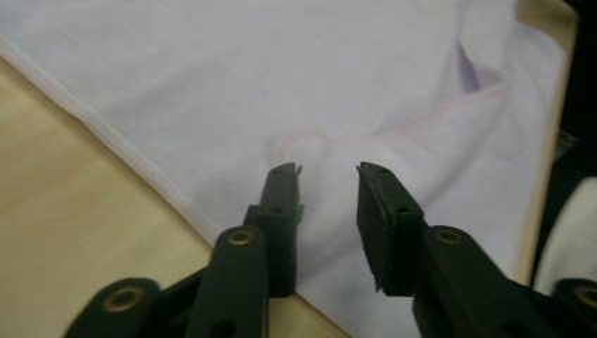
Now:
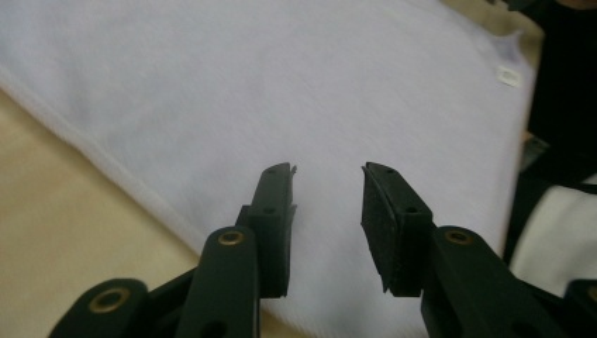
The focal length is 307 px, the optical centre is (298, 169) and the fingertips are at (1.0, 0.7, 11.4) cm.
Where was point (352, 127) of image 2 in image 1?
[368, 108]
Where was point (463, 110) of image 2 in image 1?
[488, 94]
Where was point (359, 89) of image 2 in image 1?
[375, 69]
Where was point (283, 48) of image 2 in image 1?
[295, 27]
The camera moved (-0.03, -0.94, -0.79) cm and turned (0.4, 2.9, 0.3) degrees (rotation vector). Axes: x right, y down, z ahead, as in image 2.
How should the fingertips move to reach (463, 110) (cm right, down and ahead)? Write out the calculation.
In image 1: (488, 94)
Lens distortion: small, but there's too little parallax to triangulate reliably
Estimated depth ≈ 24.6 cm
Right of the camera ≈ 13.4 cm
Down from the camera ≈ -4.7 cm
Offset = (right, down, depth) − fingertips = (13.4, -4.7, 24.6) − (1.0, 0.7, 11.4) = (12.4, -5.4, 13.2) cm
Would closing now pinch that exact spot? no
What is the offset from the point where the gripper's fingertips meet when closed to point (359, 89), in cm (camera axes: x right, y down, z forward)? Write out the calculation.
In image 1: (375, 69)
Lens distortion: small
Corrected for the turn = (375, 69) rotated by (-0.4, -2.9, -0.3) degrees = (358, 72)
Parallax in y = 72 − 89 = -17 px
Pixels from centre = 72 − 169 = -97 px
Depth = (focal length × move down − pixels from centre × move ahead) / parallax = (307 × (-0.94) − (-97) × (-0.79)) / (-17) = (-288.58 − 76.63) / (-17) = -365.21 / (-17) = 21.5 cm
Right of the camera = (x − centre x) × depth / focal length = (359 − 298) × 21.5 / 307 = 4.3 cm
Down from the camera = (y − centre y) × depth / focal length = (89 − 169) × 21.5 / 307 = -5.6 cm
Offset = (right, down, depth) − fingertips = (4.3, -5.6, 21.5) − (1.0, 0.7, 11.4) = (3.3, -6.3, 10.1) cm
Would closing now pinch that exact spot? no
